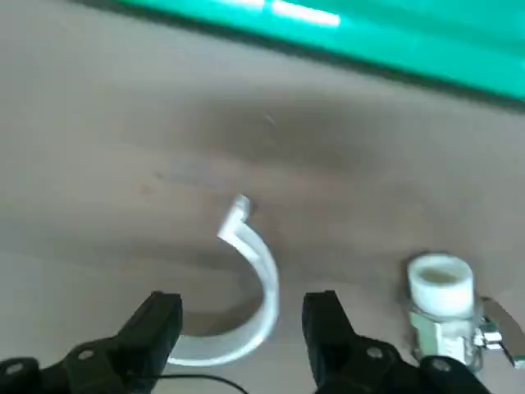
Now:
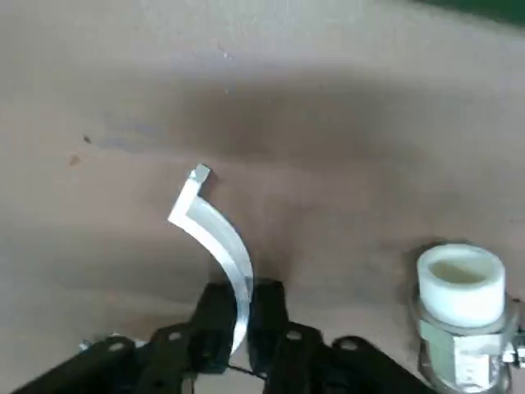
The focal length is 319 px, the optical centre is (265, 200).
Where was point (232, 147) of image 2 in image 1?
[268, 182]
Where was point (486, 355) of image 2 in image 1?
[460, 338]
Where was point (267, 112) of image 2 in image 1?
[295, 156]
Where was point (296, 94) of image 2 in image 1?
[317, 144]
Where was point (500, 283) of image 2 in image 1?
[470, 283]
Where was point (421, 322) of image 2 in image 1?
[411, 313]
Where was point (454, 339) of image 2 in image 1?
[436, 325]
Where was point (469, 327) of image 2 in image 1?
[447, 315]
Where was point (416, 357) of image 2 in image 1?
[409, 345]
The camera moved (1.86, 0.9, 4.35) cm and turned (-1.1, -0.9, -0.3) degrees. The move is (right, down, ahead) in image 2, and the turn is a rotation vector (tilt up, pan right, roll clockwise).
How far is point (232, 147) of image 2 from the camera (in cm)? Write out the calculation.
In image 1: (268, 182)
Lens distortion: small
Corrected for the turn = (268, 182) rotated by (1.1, 0.9, 0.3) degrees = (273, 176)
Disparity in x = 273 - 232 = 41 px
Pixels from centre = 273 - 265 = 8 px
Depth = (focal length * move right - pixels from centre * move ahead) / disparity = (319 * 1.86 - 8 * 4.35) / 41 = (593.34 - 34.8) / 41 = 558.54 / 41 = 13.6 cm
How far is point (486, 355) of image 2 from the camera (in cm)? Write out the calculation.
In image 1: (460, 338)
Lens distortion: small
Corrected for the turn = (460, 338) rotated by (1.1, 0.9, 0.3) degrees = (465, 333)
Disparity in y = 333 - 355 = -22 px
Pixels from centre = 333 - 200 = 133 px
Depth = (focal length * move down - pixels from centre * move ahead) / disparity = (319 * 0.9 - 133 * 4.35) / (-22) = (287.1 - 578.55) / (-22) = -291.45 / (-22) = 13.2 cm
